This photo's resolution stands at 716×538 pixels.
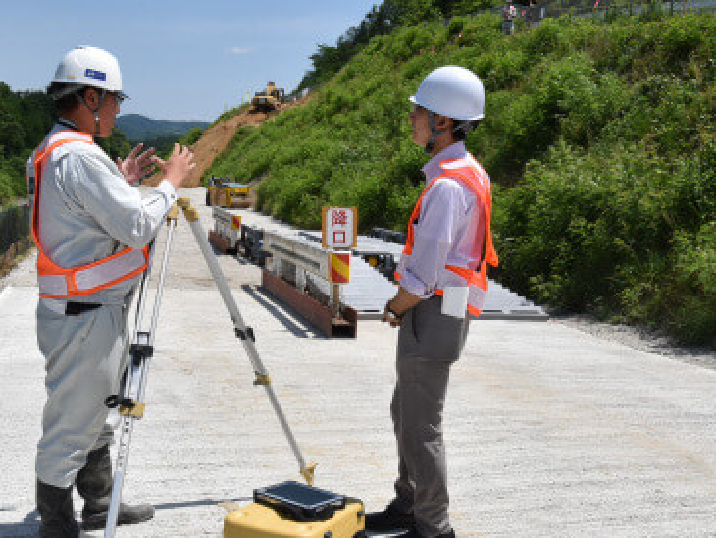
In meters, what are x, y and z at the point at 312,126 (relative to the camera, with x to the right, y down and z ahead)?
(-2.38, -7.44, 39.46)

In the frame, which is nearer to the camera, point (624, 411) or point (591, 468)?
point (591, 468)

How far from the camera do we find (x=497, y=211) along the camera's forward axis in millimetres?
15003

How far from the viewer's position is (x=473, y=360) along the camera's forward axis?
8.66 m

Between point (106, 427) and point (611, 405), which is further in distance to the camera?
point (611, 405)

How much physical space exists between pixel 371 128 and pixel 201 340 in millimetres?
21565

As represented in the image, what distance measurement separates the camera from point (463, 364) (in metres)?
8.41

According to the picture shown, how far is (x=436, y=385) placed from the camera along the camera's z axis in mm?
3577

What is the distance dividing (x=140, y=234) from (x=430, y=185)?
133cm

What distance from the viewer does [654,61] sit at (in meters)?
17.0

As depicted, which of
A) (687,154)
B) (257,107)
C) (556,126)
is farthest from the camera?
(257,107)

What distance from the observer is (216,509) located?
4238mm

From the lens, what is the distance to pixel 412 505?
155 inches

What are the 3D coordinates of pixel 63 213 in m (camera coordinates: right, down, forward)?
(-1.34, -0.25, 3.38)

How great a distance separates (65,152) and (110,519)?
162cm

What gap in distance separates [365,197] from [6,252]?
9.84 metres

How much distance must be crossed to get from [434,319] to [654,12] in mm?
18622

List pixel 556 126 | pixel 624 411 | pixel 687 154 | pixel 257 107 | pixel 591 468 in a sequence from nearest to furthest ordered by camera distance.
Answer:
1. pixel 591 468
2. pixel 624 411
3. pixel 687 154
4. pixel 556 126
5. pixel 257 107

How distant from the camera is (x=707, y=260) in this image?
1018 cm

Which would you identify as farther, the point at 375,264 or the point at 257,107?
the point at 257,107

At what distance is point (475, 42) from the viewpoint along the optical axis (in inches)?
1162

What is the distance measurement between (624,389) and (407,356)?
4.67m

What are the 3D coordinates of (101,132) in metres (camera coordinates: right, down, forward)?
(-1.26, -0.67, 3.64)
